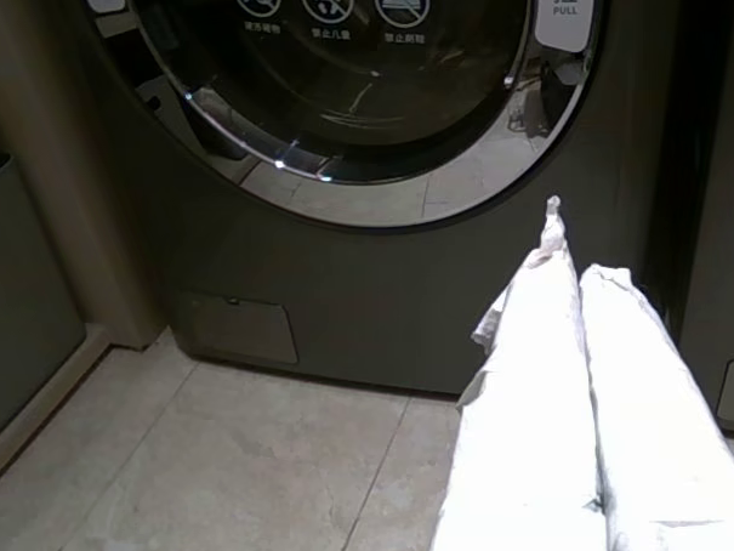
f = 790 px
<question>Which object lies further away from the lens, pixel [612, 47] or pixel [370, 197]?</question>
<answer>I think pixel [370, 197].</answer>
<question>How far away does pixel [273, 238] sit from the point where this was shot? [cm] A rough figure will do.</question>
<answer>It's about 103 cm away.</answer>
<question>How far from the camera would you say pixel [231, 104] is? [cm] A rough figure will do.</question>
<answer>Roughly 93 cm from the viewpoint.</answer>
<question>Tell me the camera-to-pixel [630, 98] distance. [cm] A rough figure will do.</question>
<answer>I'd estimate 78 cm.</answer>
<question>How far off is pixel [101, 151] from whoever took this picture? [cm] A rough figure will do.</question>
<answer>Roughly 109 cm.</answer>
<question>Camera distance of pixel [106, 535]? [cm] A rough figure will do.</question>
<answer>The camera is 103 cm from pixel [106, 535].</answer>
